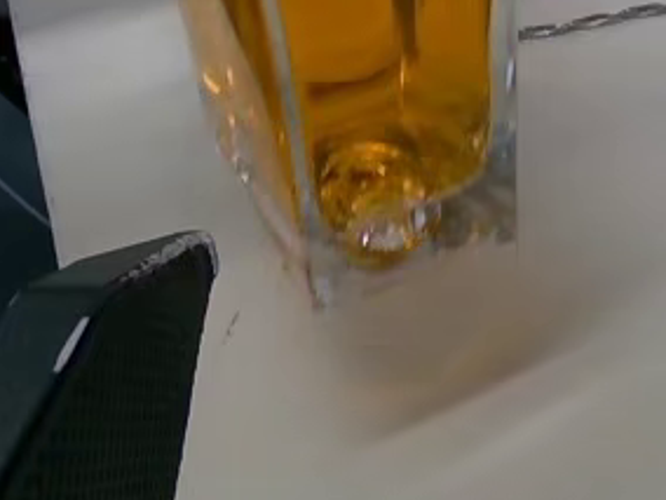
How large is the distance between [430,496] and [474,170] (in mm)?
85

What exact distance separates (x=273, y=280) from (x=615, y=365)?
0.349 ft

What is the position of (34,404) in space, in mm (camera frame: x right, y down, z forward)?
(-21, 11, 67)

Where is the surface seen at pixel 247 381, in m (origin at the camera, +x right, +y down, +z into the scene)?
(-0.023, 0.037, 0.267)

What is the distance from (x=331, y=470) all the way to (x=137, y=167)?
14.2 centimetres

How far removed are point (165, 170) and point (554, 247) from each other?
139 mm

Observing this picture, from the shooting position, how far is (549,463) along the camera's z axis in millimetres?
237

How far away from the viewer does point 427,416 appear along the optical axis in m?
0.251

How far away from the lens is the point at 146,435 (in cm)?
8.6

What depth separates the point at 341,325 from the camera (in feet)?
0.905

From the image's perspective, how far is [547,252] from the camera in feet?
0.925

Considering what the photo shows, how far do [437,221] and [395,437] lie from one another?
0.213ft

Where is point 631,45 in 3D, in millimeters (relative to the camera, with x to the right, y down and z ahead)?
(115, -79, 341)

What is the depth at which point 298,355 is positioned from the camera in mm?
271

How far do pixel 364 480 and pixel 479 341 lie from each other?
0.053 meters

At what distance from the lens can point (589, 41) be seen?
0.347 metres

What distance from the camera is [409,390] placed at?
25.8 cm

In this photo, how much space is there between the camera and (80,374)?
72 mm
